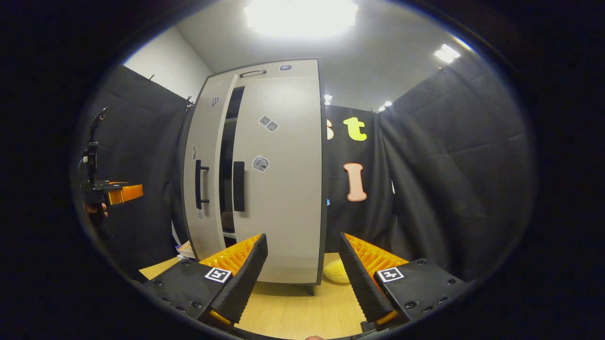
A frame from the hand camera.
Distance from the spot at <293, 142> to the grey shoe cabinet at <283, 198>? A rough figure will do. 16 centimeters
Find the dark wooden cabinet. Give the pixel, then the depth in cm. no dark wooden cabinet in this image
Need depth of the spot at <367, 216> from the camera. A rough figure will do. 99 centimeters
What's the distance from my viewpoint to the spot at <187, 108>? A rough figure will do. 101 centimeters
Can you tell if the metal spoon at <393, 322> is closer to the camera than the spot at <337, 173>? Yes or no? not found
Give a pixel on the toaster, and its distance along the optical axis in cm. not in the image
